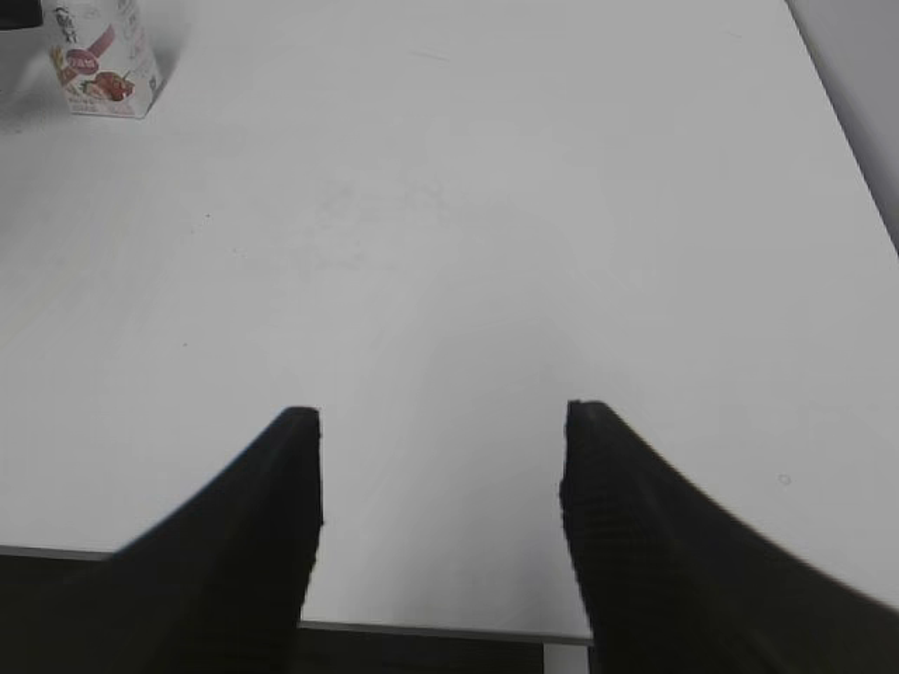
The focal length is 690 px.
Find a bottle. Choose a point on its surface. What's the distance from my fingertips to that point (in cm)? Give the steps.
Where the fingertips would meet: pixel (446, 455), depth ≈ 12.1 cm
Bottle: pixel (103, 63), depth ≈ 44.8 cm
Forward = object depth - fingertip depth = 44.8 - 12.1 = 32.7 cm
Right of the fingertips ≈ -22.4 cm
Down from the fingertips ≈ -18.5 cm
Straight-line distance = √(forward² + right² + down²) = √(32.7² + (-22.4)² + (-18.5)²) = 43.7 cm
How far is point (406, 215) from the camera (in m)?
0.45
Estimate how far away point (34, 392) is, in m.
0.36
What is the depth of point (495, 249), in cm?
44.0
